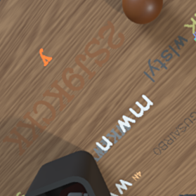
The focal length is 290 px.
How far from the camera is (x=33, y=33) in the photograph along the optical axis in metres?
0.319

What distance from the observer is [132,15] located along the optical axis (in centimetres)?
28.0

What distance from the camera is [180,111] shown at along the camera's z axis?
0.327 meters

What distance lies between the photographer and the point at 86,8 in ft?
1.023

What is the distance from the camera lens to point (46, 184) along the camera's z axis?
0.276 m

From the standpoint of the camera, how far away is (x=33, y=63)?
12.77 inches

